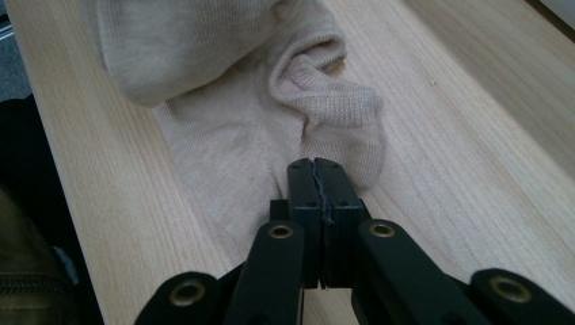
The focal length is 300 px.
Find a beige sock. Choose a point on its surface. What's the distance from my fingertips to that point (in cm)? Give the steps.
Where the fingertips would meet: at (310, 179), depth: about 11.2 cm
Beige sock: at (294, 109), depth: about 10.4 cm
Forward = object depth - fingertip depth = 10.4 - 11.2 = -0.8 cm
Right of the fingertips: about -0.6 cm
Down from the fingertips: about -2.5 cm
Straight-line distance = sqrt(forward^2 + right^2 + down^2) = sqrt((-0.8)^2 + (-0.6)^2 + (-2.5)^2) = 2.7 cm
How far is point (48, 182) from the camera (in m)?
0.209
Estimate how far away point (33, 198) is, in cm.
20.7
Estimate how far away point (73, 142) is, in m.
0.130
